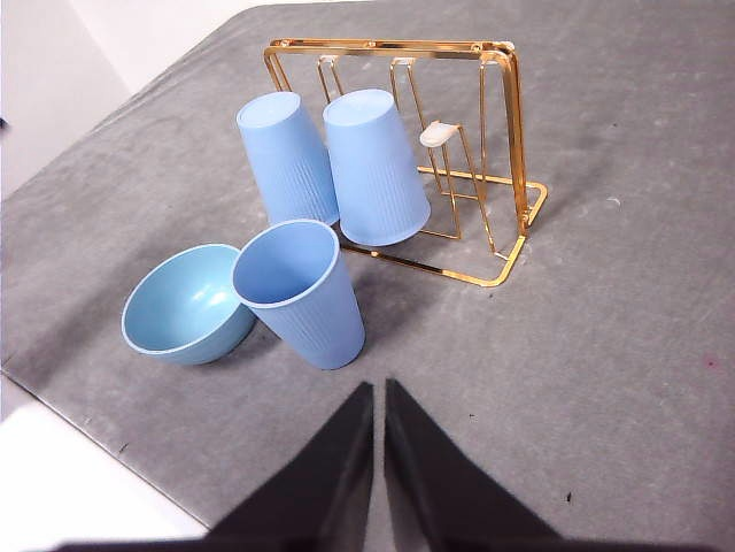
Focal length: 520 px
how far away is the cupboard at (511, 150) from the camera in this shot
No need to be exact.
390 mm

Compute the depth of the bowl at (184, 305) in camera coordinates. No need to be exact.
500 mm

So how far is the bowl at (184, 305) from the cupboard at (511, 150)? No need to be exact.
331 mm

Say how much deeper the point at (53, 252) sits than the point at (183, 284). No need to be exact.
167 mm

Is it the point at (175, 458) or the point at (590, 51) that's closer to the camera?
the point at (175, 458)

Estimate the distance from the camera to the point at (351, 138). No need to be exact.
388 mm

